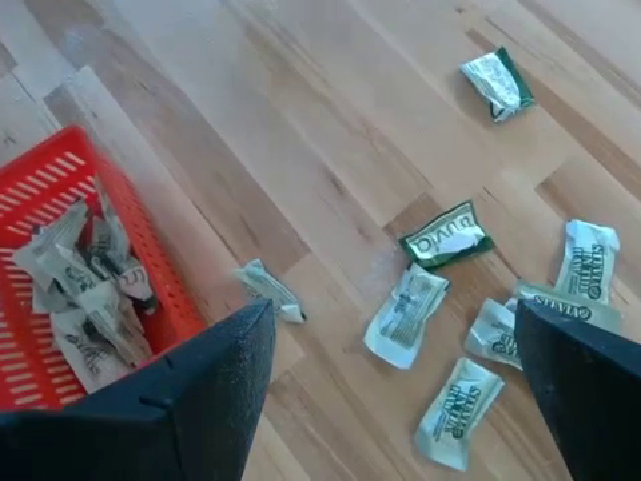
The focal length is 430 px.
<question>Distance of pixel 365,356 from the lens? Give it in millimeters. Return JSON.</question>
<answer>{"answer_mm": 270}</answer>
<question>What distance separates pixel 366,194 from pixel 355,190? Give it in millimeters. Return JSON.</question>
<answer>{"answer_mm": 8}</answer>
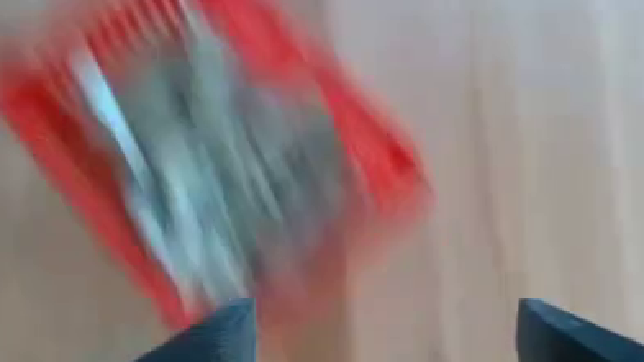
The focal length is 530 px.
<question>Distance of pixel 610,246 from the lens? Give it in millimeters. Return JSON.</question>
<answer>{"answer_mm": 248}</answer>
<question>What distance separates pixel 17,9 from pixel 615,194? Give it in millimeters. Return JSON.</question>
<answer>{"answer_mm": 323}</answer>
